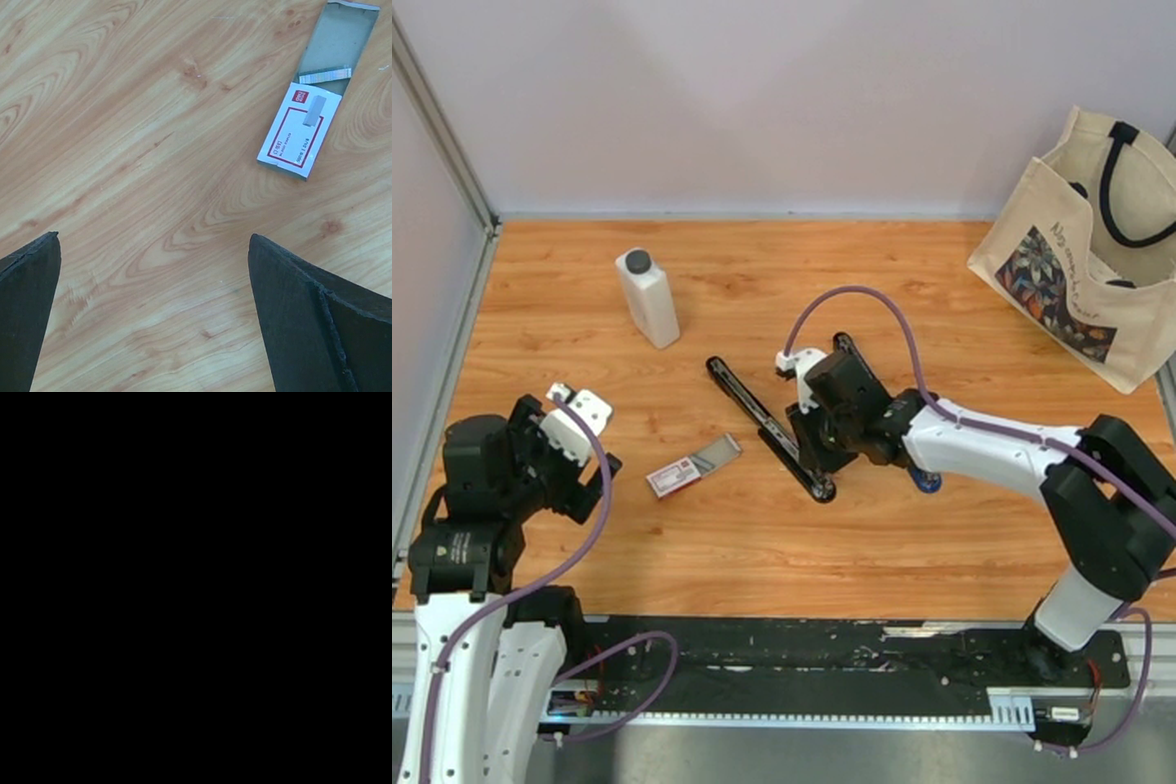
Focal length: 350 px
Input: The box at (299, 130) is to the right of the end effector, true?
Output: yes
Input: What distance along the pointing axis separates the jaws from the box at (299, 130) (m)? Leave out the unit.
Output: 0.123
